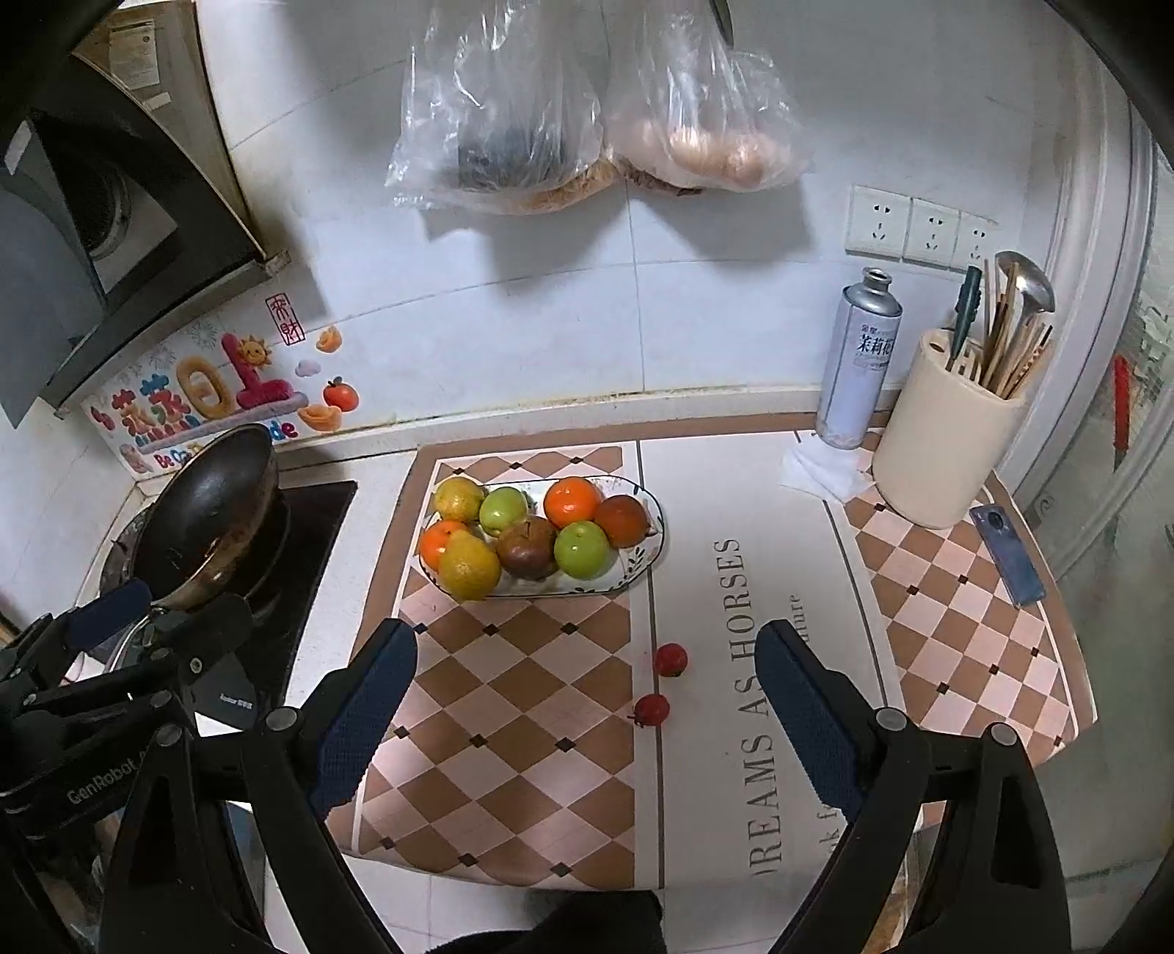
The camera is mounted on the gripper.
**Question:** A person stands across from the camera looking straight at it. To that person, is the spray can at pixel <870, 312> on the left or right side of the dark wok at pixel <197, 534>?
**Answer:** Left.

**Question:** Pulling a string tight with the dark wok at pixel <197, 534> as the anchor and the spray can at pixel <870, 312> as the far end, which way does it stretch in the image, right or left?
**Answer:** Right.

